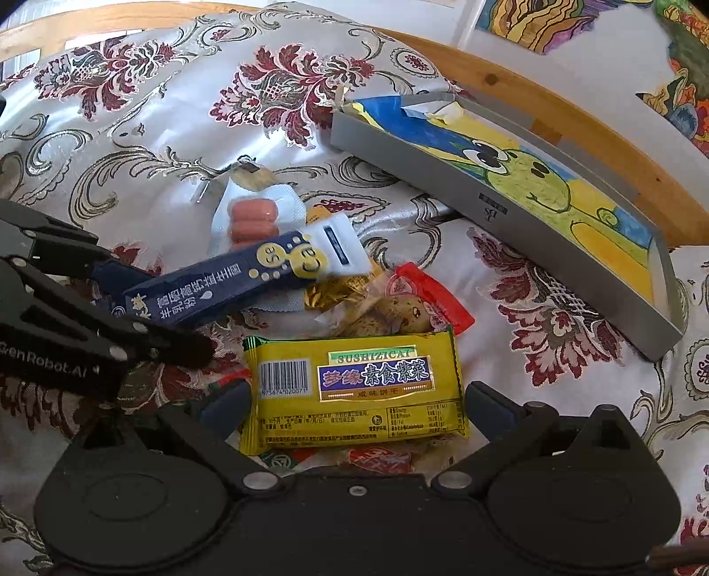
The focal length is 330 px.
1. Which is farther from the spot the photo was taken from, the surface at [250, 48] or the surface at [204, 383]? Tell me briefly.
The surface at [250, 48] is further away.
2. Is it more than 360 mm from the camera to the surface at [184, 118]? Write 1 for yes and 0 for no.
0
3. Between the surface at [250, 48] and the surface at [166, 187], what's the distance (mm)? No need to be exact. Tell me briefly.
Around 218 mm, point to point.
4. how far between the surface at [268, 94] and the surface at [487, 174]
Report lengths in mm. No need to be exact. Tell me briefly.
Just about 250 mm.
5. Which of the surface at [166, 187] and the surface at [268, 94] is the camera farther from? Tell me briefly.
The surface at [268, 94] is the farther one.
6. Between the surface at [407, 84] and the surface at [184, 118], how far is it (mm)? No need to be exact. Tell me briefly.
Estimated: 265 mm.
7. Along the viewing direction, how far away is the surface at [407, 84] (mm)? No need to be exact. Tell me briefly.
Around 343 mm.
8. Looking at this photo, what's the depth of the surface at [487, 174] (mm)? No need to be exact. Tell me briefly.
The camera is 307 mm from the surface at [487, 174].
